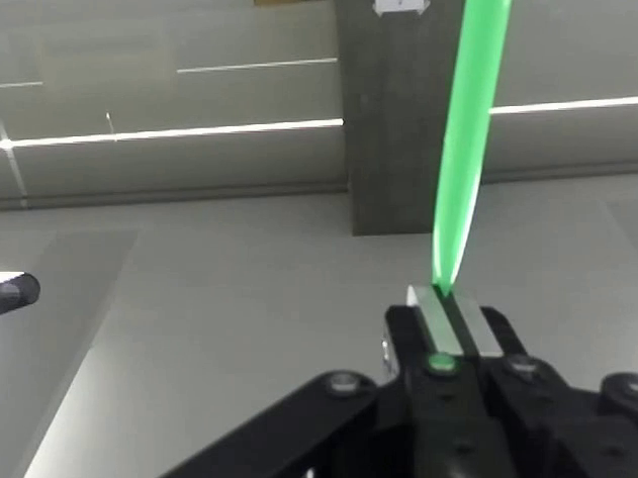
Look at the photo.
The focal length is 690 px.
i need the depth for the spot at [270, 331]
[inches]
~103.9 inches
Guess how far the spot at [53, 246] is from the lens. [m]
~3.304 metres
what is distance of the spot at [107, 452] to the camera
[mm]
~2043 millimetres
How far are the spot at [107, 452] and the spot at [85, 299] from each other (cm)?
~92.5 centimetres
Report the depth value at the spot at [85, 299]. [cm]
~281.7 centimetres
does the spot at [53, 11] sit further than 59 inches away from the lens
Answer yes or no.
yes
